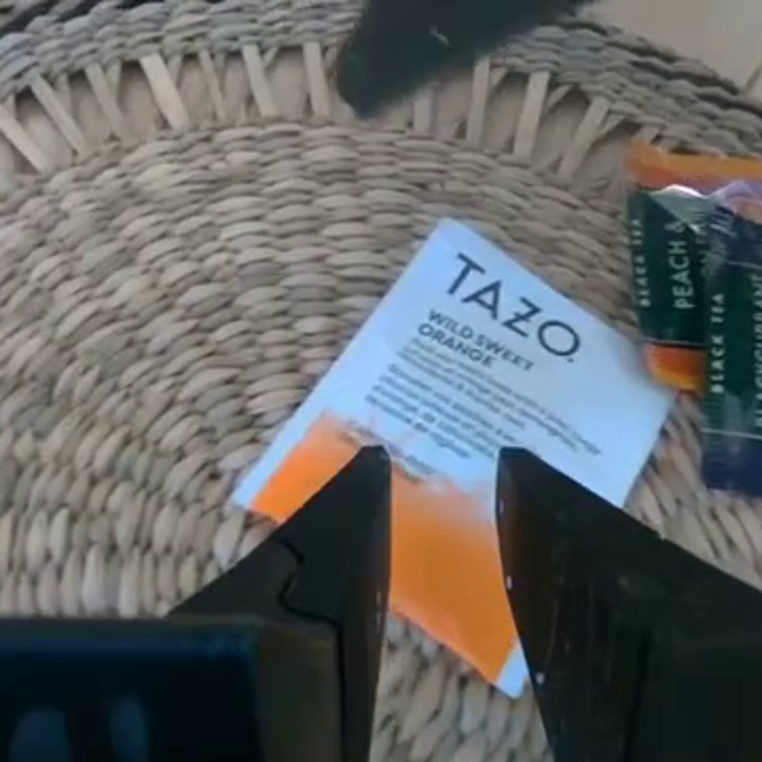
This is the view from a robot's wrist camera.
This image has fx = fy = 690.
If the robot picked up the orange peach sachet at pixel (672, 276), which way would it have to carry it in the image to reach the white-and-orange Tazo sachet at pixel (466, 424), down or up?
Down.
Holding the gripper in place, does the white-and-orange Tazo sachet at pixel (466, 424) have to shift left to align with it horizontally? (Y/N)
Y.
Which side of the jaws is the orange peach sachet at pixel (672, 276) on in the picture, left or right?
Right.
